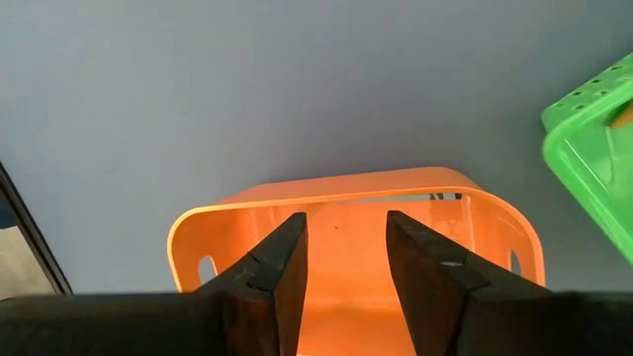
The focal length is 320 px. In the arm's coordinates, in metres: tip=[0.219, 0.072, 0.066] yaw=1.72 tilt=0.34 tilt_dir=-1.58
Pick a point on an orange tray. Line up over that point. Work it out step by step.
Orange tray: pixel (352, 321)
Going straight down, the gripper lands at: (376, 181)
Offset right in the picture ≈ -0.008 m
Offset up in the picture ≈ -0.088 m
Picture right, in the arm's axes = (cos(yaw), sin(yaw)) = (cos(1.72), sin(1.72)) = (-0.149, 0.989)
Picture up, in the arm's axes = (-sin(yaw), cos(yaw)) = (-0.989, -0.149)
Move = offset right · picture right + offset up · picture up = -0.008 · (-0.149, 0.989) + (-0.088) · (-0.989, -0.149) = (0.088, 0.005) m
New position = tip + move = (0.219, 0.072) + (0.088, 0.005) = (0.307, 0.077) m
Distance to move = √(0.088² + 0.005²) = 0.088 m
Lined up already (within 0.02 m)? 0.088 ≥ 0.02, so no
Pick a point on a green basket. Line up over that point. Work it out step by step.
Green basket: pixel (587, 148)
Going straight down, the gripper lands at: (376, 181)
Offset right in the picture ≈ 0.089 m
Offset up in the picture ≈ 0.021 m
Picture right, in the arm's axes = (cos(yaw), sin(yaw)) = (cos(1.72), sin(1.72)) = (-0.149, 0.989)
Picture up, in the arm's axes = (-sin(yaw), cos(yaw)) = (-0.989, -0.149)
Move = offset right · picture right + offset up · picture up = 0.089 · (-0.149, 0.989) + 0.021 · (-0.989, -0.149) = (-0.034, 0.085) m
New position = tip + move = (0.219, 0.072) + (-0.034, 0.085) = (0.185, 0.157) m
Distance to move = √((-0.034)² + 0.085²) = 0.092 m
Lined up already (within 0.02 m)? 0.092 ≥ 0.02, so no
